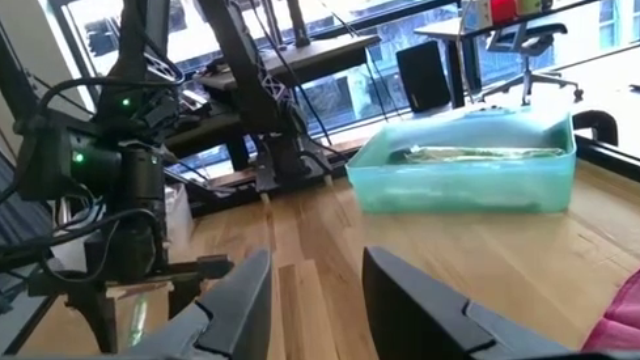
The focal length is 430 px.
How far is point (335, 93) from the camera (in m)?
3.698
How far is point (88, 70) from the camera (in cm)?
345.9
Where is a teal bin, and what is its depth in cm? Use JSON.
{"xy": [524, 185], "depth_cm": 45.1}
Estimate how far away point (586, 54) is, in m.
3.550
